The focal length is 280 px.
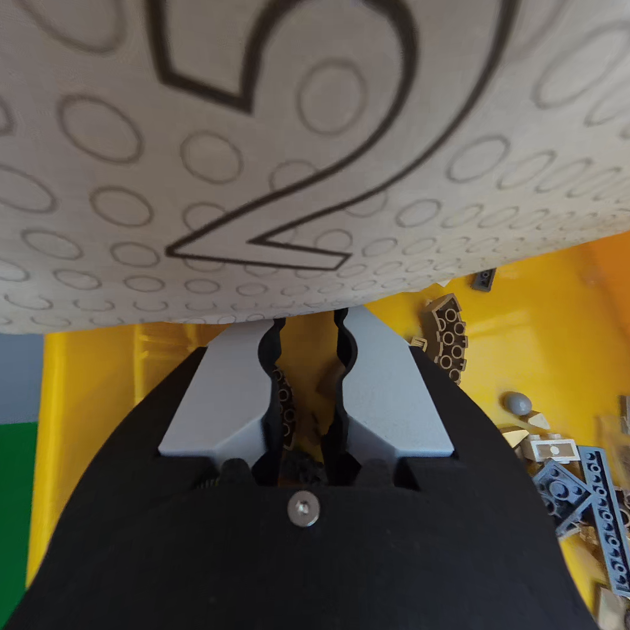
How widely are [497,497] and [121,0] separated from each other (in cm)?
8.4

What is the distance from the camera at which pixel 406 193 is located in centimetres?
4.0

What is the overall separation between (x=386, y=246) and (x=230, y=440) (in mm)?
56

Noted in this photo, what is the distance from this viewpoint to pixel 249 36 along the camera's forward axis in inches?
0.81

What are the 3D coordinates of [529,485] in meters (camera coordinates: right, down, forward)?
(0.044, 0.035, 0.057)

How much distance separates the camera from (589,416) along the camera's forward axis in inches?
4.79

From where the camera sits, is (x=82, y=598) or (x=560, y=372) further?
(x=560, y=372)

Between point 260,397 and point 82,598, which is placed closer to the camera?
point 82,598

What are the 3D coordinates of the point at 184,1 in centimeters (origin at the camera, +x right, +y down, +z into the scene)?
(-0.9, -2.1, 1.8)

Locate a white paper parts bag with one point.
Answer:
[303,149]

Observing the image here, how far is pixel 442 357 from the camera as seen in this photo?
13.1 centimetres

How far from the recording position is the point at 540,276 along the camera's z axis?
137mm

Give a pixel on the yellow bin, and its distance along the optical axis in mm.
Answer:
(516, 308), 137 mm

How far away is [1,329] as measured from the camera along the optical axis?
56mm

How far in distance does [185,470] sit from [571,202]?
0.306ft

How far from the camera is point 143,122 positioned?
0.082ft

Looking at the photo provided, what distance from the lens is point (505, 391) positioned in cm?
13.1

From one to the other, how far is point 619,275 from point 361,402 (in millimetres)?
134

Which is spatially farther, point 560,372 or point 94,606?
point 560,372
